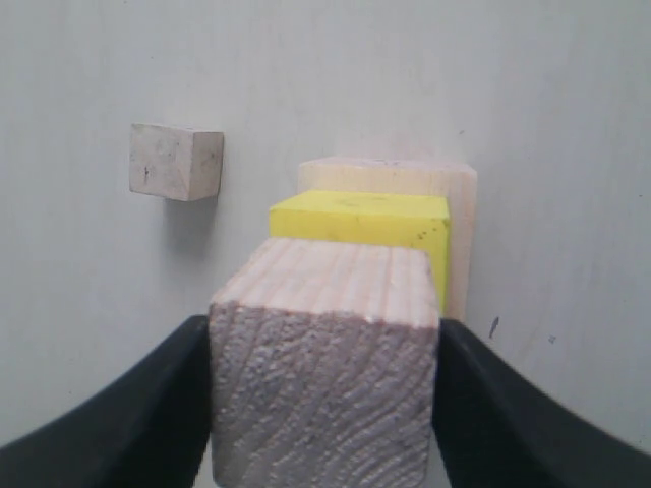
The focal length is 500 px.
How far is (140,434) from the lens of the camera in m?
0.072

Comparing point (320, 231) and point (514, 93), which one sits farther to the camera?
point (514, 93)

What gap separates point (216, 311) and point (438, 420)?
5.4 centimetres

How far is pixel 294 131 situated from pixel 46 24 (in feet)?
0.587

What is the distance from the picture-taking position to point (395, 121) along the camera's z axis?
29.1cm

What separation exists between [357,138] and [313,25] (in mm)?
69

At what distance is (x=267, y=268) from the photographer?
121mm

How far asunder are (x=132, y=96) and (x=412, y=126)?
179mm

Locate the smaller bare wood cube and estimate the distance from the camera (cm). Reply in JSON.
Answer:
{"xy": [323, 356], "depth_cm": 9.9}

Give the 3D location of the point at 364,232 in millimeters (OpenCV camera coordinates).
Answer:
(13, 4, 162)

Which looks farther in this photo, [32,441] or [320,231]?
[320,231]

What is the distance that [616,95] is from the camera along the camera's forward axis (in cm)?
26.5

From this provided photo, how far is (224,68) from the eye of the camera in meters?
0.307

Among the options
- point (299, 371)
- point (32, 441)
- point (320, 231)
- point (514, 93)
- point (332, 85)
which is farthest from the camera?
point (332, 85)

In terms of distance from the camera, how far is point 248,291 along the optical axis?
0.107 metres

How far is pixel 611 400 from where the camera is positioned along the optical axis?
290 millimetres

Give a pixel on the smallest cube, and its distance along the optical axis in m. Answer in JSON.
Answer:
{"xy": [175, 162], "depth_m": 0.282}

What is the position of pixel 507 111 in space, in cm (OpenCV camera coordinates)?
(10.1, -6.1, 27.7)

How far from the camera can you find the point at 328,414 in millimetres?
102
